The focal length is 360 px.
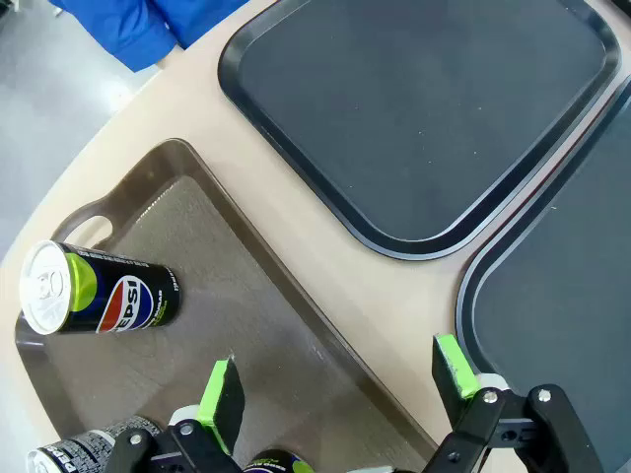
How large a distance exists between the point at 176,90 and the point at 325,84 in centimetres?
14.0

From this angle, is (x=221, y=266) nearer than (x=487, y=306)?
No

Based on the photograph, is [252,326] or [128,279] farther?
[252,326]

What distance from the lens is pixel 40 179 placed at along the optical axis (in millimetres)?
1149

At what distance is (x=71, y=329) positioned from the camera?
0.15 metres

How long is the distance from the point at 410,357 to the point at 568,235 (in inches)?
5.83

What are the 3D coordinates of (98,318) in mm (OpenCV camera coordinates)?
(-121, 43, 170)

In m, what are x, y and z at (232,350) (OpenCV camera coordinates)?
(-0.060, 0.079, 0.247)

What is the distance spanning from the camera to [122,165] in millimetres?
293

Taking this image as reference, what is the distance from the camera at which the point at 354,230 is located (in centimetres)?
24.1

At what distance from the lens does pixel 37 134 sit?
1188 millimetres

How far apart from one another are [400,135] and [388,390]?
17.7 centimetres

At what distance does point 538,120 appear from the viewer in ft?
0.76

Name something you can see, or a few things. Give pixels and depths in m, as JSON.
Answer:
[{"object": "bare table", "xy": [345, 267], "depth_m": 0.244}, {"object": "black can", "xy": [100, 294], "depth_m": 0.167}]

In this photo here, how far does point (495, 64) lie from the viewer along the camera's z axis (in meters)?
0.24

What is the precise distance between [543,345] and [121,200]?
0.35 meters

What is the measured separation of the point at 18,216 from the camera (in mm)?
1154

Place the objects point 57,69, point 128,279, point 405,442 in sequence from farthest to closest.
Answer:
point 57,69, point 405,442, point 128,279
